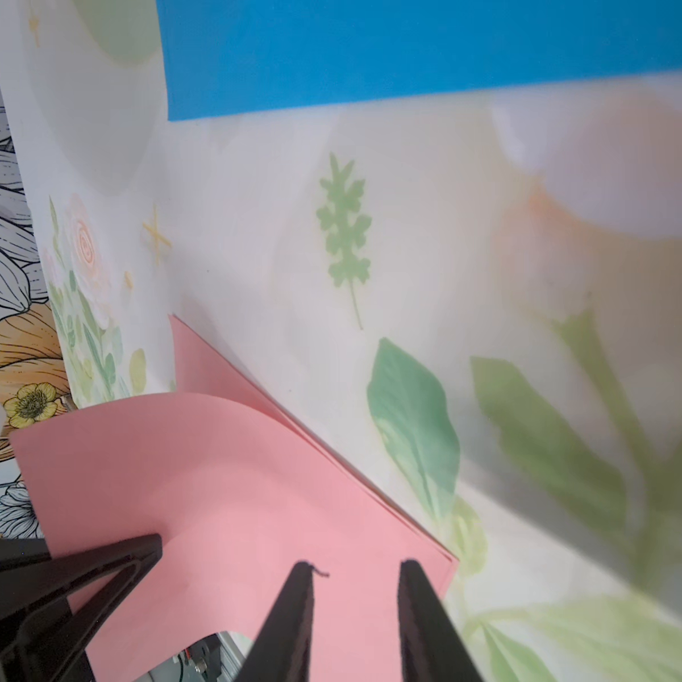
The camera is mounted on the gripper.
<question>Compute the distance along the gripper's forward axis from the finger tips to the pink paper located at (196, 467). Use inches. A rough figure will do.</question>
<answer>4</answer>
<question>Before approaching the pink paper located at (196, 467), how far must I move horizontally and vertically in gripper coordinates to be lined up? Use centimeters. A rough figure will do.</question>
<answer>9 left, 5 down</answer>
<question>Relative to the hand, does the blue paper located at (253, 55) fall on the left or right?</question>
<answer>left</answer>
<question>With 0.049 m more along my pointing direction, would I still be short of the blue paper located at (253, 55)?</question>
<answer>yes</answer>
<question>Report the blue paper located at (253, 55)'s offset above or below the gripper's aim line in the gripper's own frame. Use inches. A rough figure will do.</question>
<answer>4 up</answer>
